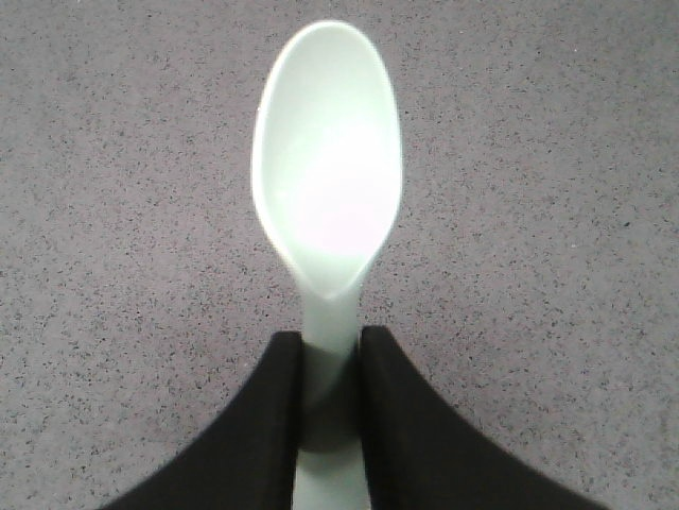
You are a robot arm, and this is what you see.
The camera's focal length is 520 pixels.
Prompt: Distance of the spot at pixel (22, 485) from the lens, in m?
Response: 0.357 metres

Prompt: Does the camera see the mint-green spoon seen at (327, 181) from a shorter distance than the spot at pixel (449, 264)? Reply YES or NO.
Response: YES

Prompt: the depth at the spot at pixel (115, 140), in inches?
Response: 18.6 inches

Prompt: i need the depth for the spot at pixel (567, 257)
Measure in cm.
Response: 43.8 centimetres

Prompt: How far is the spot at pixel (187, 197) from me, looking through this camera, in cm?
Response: 45.1 centimetres

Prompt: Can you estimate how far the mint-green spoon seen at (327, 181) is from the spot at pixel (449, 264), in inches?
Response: 13.2 inches

